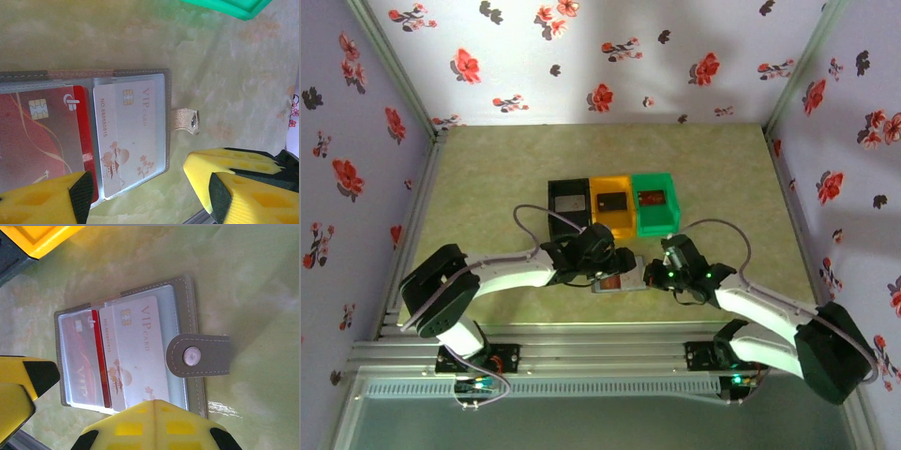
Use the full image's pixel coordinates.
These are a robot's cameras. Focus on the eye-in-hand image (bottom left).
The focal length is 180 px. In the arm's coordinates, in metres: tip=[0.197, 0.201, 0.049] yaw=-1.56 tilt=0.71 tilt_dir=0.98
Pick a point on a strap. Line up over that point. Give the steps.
Strap: pixel (205, 354)
Going straight down, the gripper lands at: (182, 391)
Offset right in the picture: about 0.020 m
Offset up in the picture: about 0.027 m
Picture right, in the arm's axes = (cos(yaw), sin(yaw)) = (cos(-1.56), sin(-1.56)) = (0.011, -1.000)
Picture up, in the arm's axes = (-sin(yaw), cos(yaw)) = (1.000, 0.011)
Move = offset right * picture right + offset up * picture up = 0.020 * (0.011, -1.000) + 0.027 * (1.000, 0.011) = (0.027, -0.020) m
Target = tip + move = (0.197, 0.201) + (0.027, -0.020) = (0.224, 0.181) m
Distance to move = sqrt(0.027^2 + (-0.020)^2) = 0.034 m
Already lined up (within 0.02 m)? 0.034 >= 0.02, so no
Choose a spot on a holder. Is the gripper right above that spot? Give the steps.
Holder: pixel (191, 305)
Going straight down, the gripper lands at: (182, 391)
Offset right in the picture: about 0.006 m
Offset up in the picture: about 0.055 m
Picture right, in the arm's axes = (cos(yaw), sin(yaw)) = (cos(-1.56), sin(-1.56)) = (0.011, -1.000)
Picture up, in the arm's axes = (-sin(yaw), cos(yaw)) = (1.000, 0.011)
Move = offset right * picture right + offset up * picture up = 0.006 * (0.011, -1.000) + 0.055 * (1.000, 0.011) = (0.055, -0.005) m
Target = tip + move = (0.197, 0.201) + (0.055, -0.005) = (0.252, 0.196) m
Distance to move = sqrt(0.055^2 + (-0.005)^2) = 0.055 m
Lined up (within 0.02 m)? 0.055 >= 0.02, so no
